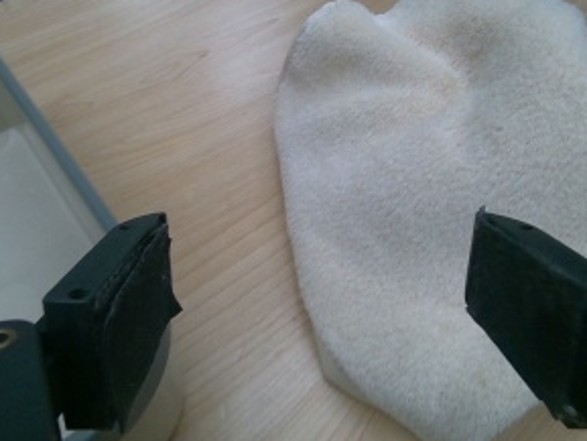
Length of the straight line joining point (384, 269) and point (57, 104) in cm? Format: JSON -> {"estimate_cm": 26.2}
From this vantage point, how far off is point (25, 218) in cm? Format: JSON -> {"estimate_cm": 25.2}
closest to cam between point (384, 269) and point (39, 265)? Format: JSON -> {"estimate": "point (384, 269)"}
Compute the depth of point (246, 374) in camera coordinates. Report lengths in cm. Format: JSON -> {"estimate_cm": 20.7}
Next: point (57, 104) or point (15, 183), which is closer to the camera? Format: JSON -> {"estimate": "point (15, 183)"}
